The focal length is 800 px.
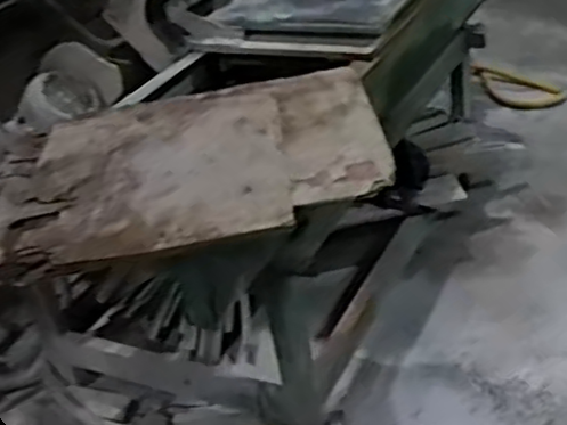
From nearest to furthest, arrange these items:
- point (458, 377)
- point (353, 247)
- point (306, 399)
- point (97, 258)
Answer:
point (97, 258), point (306, 399), point (458, 377), point (353, 247)

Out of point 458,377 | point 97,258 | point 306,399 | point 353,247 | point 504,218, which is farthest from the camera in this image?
point 504,218

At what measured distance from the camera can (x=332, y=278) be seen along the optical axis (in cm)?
220.5

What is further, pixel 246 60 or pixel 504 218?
pixel 504 218

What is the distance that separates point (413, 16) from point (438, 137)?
498mm

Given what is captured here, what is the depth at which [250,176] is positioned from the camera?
1.34 meters

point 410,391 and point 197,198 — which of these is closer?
point 197,198

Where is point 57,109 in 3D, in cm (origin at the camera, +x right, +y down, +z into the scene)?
(-48.9, -22.2, 173.6)

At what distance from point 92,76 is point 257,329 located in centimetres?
73.8

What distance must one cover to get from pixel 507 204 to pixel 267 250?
1.30 meters

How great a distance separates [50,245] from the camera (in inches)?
49.82

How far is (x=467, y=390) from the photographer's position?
1.87 metres

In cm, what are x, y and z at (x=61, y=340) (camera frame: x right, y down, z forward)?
(-55.9, 32.1, 201.5)

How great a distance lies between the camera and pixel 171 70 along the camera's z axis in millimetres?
1935

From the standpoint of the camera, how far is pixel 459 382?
1.89 meters

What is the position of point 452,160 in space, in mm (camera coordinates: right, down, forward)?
(487, -151, 2291)

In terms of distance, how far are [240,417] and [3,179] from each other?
0.72m

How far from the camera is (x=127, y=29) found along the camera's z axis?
2.11 meters

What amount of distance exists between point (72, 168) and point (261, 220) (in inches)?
17.57

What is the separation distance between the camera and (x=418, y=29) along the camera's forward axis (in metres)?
1.92

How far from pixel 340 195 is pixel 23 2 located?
121.8 centimetres

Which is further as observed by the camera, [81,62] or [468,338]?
[468,338]

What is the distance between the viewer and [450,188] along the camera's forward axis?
224.4 cm
